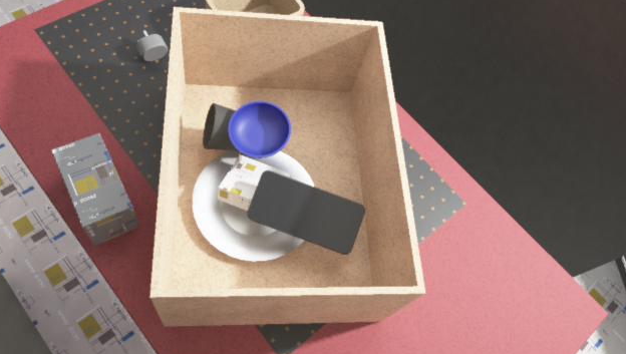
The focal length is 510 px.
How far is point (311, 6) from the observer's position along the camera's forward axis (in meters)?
1.348

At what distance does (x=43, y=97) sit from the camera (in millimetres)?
787

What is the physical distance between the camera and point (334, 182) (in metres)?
0.808

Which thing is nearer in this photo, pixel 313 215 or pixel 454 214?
pixel 313 215

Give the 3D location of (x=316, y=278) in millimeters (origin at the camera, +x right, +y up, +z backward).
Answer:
(5, -146, -733)

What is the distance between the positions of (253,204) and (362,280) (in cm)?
19.8

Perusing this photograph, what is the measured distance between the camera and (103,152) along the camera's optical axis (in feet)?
2.242

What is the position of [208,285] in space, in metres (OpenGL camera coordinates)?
(-0.146, -0.150, -0.701)

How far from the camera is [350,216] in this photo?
70.0cm

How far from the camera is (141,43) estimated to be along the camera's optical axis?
0.824 m

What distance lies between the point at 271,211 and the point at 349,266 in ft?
0.493

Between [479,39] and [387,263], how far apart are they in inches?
21.43

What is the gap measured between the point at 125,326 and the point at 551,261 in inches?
46.41

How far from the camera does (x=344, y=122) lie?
0.861m

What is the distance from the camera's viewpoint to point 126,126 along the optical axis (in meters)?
0.790

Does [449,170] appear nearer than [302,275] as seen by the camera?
No

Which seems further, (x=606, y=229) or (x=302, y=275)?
(x=606, y=229)
